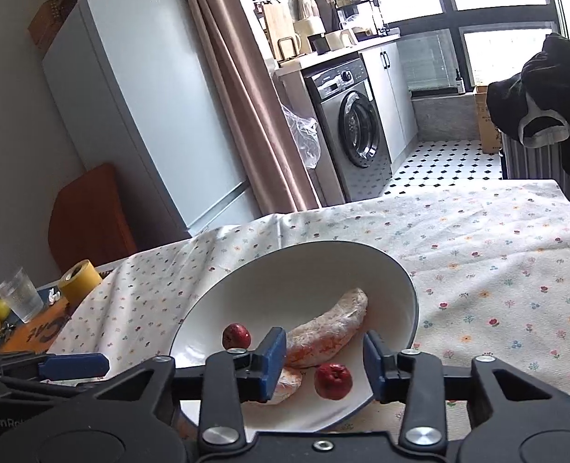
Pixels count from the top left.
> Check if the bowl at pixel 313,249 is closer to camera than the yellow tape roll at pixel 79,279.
yes
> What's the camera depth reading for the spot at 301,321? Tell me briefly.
It's about 30.1 cm away.
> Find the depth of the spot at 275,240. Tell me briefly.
Estimated at 45.4 cm.
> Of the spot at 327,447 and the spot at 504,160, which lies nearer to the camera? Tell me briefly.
The spot at 327,447 is in front.
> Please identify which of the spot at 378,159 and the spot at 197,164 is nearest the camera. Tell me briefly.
The spot at 197,164 is the nearer one.
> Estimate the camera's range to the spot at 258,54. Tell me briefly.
116.5 cm.
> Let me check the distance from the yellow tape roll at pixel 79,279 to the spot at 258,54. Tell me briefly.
Close to 100.6 cm.
